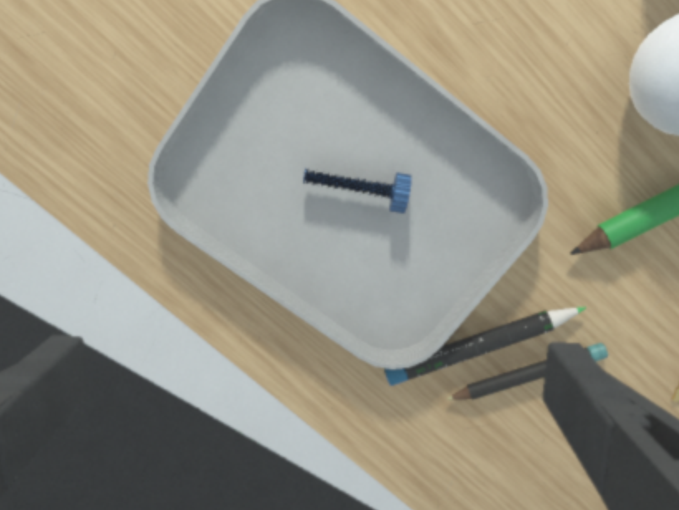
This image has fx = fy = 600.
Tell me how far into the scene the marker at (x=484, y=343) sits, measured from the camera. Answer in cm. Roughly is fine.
Looks like 39 cm.

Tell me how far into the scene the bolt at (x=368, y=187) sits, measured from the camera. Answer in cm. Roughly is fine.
Looks like 36 cm.

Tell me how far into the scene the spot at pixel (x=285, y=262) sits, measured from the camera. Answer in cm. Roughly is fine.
Looks like 39 cm.

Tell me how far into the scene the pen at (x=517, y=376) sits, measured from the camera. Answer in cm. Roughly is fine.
Looks like 40 cm.

